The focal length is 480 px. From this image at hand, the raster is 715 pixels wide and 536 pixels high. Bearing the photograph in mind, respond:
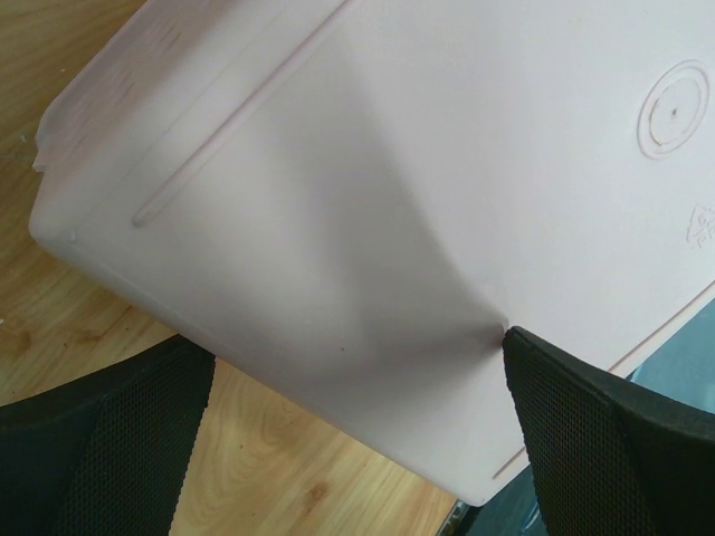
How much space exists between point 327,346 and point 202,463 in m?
0.116

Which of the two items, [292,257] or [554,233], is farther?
[554,233]

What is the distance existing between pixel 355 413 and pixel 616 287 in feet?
0.313

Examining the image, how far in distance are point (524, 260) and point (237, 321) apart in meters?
0.083

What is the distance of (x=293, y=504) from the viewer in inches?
9.42

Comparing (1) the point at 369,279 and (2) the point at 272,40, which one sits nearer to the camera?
(2) the point at 272,40

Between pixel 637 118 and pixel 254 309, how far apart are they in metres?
0.117

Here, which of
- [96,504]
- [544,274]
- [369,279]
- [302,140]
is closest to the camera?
[96,504]

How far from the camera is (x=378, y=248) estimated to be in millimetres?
123

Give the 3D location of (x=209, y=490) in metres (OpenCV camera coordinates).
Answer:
(-0.065, 0.098, 0.209)

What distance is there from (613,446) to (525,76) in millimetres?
85

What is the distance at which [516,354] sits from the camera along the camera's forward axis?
0.445 ft

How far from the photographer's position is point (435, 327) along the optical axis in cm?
14.0

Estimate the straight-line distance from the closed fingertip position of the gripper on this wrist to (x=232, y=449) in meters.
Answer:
0.105

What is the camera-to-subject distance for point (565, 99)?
12.4 centimetres

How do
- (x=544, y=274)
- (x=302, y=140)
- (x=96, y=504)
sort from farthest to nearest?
(x=544, y=274) > (x=302, y=140) > (x=96, y=504)

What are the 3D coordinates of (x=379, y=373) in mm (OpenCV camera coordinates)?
(6, 30, 139)

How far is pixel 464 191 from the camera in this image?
125 millimetres

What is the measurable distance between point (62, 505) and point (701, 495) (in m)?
0.092

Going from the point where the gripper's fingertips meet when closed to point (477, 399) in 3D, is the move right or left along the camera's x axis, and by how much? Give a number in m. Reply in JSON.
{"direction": "right", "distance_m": 0.040}

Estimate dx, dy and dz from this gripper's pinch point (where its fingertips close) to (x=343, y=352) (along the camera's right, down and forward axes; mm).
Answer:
(-4, 3, -18)

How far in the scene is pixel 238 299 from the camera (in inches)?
4.45

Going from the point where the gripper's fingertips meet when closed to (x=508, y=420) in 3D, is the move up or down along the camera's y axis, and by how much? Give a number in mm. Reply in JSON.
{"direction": "down", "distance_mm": 34}

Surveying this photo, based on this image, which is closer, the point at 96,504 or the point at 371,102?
the point at 96,504

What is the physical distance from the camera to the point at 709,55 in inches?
5.31

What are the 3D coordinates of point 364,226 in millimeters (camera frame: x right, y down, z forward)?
(2, -10, 119)

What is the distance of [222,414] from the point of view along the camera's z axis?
20.8 centimetres
